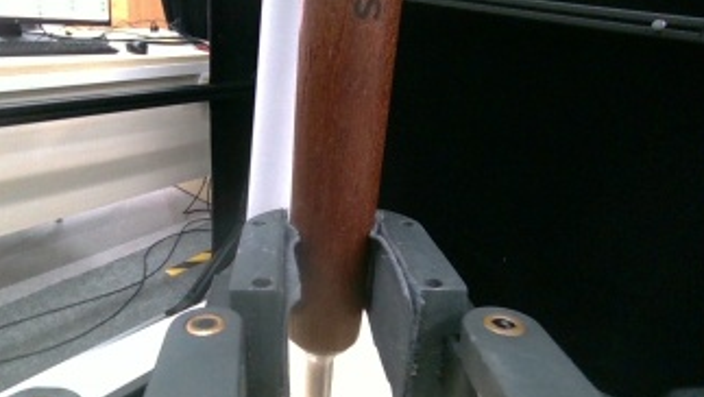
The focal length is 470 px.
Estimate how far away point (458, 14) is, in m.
1.102
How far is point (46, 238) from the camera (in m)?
1.869
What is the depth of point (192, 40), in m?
2.050
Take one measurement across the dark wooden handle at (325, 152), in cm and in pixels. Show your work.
Physical span ~ 1.6 cm
Opposite edges: (295, 150), (380, 157)
Span in the image = sqrt((380 - 295)**2 + (157 - 150)**2) = 85 px
